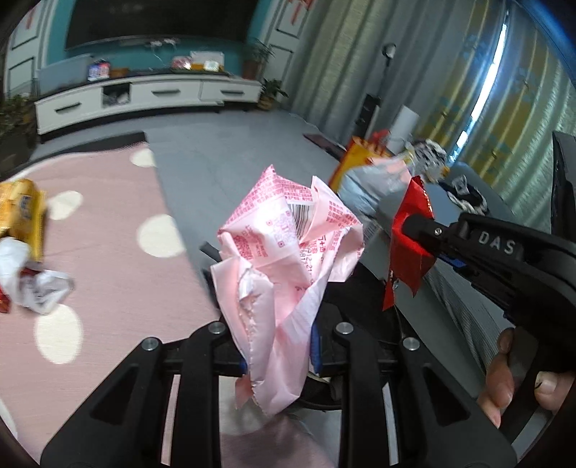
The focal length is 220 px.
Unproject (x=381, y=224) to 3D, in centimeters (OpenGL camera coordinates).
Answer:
(31.7, 2.2, -64.6)

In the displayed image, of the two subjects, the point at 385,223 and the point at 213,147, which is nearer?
the point at 385,223

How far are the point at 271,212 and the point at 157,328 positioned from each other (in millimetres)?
170

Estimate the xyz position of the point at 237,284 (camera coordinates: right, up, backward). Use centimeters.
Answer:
(-1.6, -1.9, -7.9)

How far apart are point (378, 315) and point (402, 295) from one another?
488 millimetres

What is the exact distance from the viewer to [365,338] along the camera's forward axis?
70 millimetres

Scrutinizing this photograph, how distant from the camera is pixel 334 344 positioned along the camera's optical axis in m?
0.073

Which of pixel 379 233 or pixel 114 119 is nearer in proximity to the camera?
pixel 379 233

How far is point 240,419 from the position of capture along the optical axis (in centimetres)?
13.7

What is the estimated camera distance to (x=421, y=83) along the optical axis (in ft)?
4.011

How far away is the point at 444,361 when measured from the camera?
52.8 cm

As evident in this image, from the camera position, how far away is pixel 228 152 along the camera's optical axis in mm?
1302

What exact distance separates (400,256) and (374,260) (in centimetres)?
65.5

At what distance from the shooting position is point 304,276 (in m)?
0.090

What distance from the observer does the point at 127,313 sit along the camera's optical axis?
169mm

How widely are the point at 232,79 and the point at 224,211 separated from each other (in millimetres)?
1453

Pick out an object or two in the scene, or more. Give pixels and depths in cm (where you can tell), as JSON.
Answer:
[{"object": "white cabinet", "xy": [144, 97], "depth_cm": 124.9}, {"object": "yellow packet", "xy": [22, 212]}, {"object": "crumpled white wrapper", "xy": [32, 284]}, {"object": "crumpled pink wrapper", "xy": [288, 266], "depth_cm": 8.9}, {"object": "red wrapper", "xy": [407, 252], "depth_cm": 13.4}, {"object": "grey floor", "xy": [230, 151], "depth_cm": 131.2}]

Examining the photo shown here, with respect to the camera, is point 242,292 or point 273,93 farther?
point 273,93
